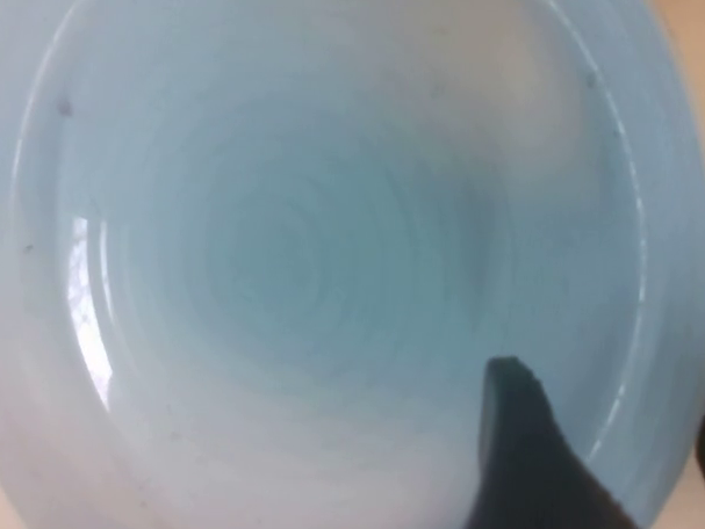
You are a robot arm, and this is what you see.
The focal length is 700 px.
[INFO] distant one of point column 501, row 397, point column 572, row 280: point column 572, row 280
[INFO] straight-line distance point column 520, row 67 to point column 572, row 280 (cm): 5
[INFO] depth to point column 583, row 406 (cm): 15
